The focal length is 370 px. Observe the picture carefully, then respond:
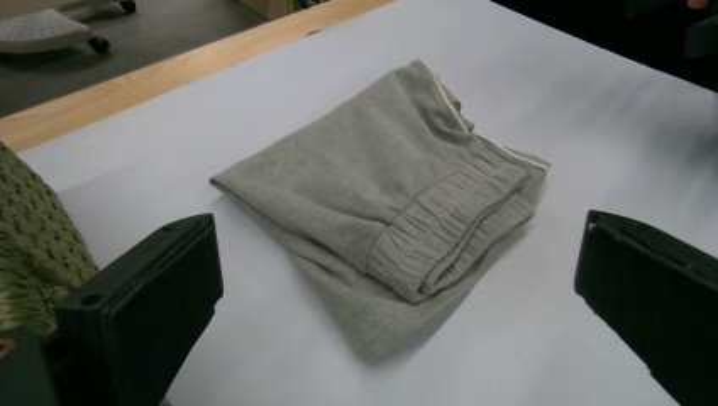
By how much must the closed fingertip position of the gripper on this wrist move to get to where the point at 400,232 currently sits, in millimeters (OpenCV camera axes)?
(18, 13, 137)

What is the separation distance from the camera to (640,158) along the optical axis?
35.8 cm

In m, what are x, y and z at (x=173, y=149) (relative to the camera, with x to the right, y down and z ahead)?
(-0.170, -0.049, 0.335)

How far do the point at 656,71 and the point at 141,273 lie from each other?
0.59m

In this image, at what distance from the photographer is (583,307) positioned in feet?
0.85

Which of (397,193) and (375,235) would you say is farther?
(397,193)

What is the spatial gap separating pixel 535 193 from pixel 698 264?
0.824 feet

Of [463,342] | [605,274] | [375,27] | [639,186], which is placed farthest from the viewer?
[375,27]

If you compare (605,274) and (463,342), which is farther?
(463,342)

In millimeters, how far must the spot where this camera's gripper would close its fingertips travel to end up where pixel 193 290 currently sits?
59

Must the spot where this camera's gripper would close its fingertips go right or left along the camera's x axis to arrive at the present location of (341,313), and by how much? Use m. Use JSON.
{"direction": "left", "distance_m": 0.021}

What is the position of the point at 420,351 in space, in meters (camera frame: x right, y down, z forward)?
(0.039, 0.095, 0.234)

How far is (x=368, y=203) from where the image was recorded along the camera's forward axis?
0.26 metres

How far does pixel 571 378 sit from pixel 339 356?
0.478 feet

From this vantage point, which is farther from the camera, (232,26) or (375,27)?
(232,26)

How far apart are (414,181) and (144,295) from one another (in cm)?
22.9

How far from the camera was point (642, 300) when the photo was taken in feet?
0.23

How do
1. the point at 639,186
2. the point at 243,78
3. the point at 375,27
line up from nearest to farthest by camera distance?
the point at 639,186 < the point at 243,78 < the point at 375,27

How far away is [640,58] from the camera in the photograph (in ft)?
1.66

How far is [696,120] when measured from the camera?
39.7 cm

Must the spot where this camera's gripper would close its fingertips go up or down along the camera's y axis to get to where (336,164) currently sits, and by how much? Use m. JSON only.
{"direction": "up", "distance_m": 0.039}

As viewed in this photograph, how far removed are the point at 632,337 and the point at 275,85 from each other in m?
0.39

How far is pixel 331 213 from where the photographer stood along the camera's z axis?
0.26 m

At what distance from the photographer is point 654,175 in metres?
0.34

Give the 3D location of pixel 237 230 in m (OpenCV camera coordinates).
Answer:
(-0.094, 0.021, 0.284)

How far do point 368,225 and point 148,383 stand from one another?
0.19 metres

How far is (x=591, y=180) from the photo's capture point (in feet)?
1.10
